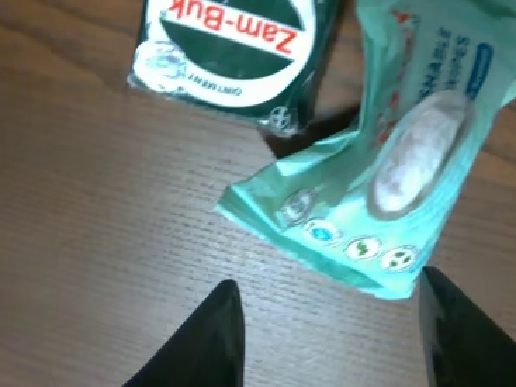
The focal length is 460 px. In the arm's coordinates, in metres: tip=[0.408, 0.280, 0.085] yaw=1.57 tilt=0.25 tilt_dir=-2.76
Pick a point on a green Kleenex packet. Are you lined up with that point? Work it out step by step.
Green Kleenex packet: at (350, 203)
Spot straight below the gripper: (332, 222)
Offset right in the image ≈ 0.006 m
Offset up in the image ≈ 0.007 m
Image right, in the arm's axes = (cos(yaw), sin(yaw)) = (cos(1.57), sin(1.57)) = (0.001, 1.000)
Image up, in the arm's axes = (-sin(yaw), cos(yaw)) = (-1.000, 0.001)
Move = offset right × image right + offset up × image up = 0.006 × (0.001, 1.000) + 0.007 × (-1.000, 0.001) = (-0.007, 0.006) m
New position = tip + move = (0.408, 0.280) + (-0.007, 0.006) = (0.401, 0.286) m
Distance to move = √((-0.007)² + 0.006²) = 0.009 m
Lined up (within 0.02 m)? 0.009 < 0.02, so yes
